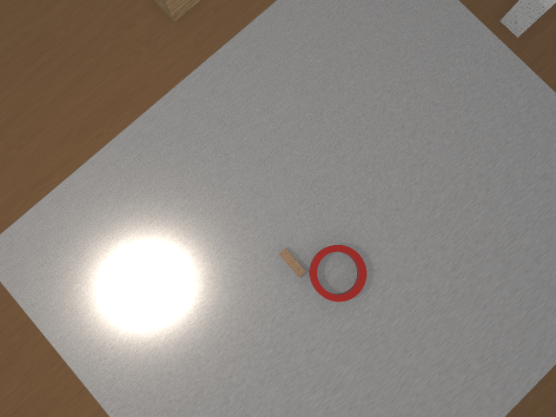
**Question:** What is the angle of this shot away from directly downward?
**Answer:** 7°

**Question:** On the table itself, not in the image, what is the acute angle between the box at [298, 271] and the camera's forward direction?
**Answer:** 40°

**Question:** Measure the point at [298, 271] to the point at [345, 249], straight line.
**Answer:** 9 cm

